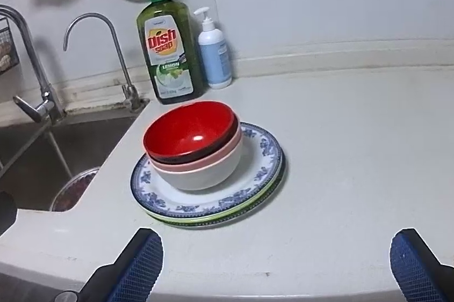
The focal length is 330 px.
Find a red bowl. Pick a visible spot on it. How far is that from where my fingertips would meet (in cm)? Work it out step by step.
Where the fingertips would meet: pixel (278, 229), depth ≈ 12.9 cm
Red bowl: pixel (192, 131), depth ≈ 45.3 cm
Ahead = object depth - fingertip depth = 45.3 - 12.9 = 32.4 cm
Right of the fingertips ≈ -11.8 cm
Down from the fingertips ≈ -4.7 cm
Distance = sqrt(ahead^2 + right^2 + down^2) = sqrt(32.4^2 + (-11.8)^2 + (-4.7)^2) = 34.8 cm
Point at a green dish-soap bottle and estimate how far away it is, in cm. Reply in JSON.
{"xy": [174, 68], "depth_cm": 65.9}
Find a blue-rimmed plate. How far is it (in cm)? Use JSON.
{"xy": [258, 167], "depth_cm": 44.3}
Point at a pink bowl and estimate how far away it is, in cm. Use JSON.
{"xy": [231, 145], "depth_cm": 39.4}
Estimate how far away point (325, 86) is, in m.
0.684
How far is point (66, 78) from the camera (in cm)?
81.2
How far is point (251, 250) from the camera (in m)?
0.353
